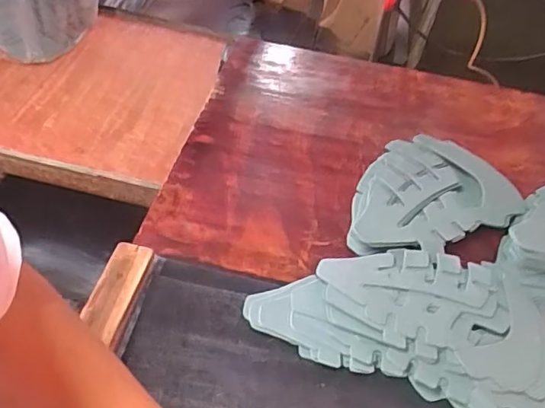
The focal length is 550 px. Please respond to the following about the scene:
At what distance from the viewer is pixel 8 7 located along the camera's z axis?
963 mm

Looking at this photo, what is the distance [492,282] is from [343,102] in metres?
0.32

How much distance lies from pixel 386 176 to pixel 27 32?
74.3cm

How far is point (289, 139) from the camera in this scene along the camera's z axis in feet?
2.15

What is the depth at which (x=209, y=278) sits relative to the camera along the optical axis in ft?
1.64

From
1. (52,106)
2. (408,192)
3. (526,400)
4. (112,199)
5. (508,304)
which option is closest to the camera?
(526,400)

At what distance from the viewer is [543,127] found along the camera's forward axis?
0.71 m

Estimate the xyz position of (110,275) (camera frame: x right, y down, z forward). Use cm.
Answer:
(-13.9, 6.1, 47.1)

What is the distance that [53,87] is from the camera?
980 mm

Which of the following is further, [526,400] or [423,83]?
[423,83]

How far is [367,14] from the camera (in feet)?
7.46

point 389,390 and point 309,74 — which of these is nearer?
point 389,390

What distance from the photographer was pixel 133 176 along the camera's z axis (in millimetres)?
868

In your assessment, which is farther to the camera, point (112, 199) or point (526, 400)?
point (112, 199)

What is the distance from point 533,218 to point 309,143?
25.4 cm

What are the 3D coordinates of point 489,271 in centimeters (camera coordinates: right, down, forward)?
(20.2, 6.3, 51.4)

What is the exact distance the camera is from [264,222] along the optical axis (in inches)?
22.04

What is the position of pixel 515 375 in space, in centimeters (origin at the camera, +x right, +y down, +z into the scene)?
(19.2, 13.6, 43.6)

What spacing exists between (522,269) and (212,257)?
29.6 centimetres

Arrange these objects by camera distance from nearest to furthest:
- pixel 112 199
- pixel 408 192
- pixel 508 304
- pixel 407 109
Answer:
pixel 508 304 → pixel 408 192 → pixel 407 109 → pixel 112 199

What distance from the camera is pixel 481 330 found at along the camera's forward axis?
0.46 meters

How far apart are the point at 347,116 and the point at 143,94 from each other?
0.47m

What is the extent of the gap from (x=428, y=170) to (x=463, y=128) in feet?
0.47
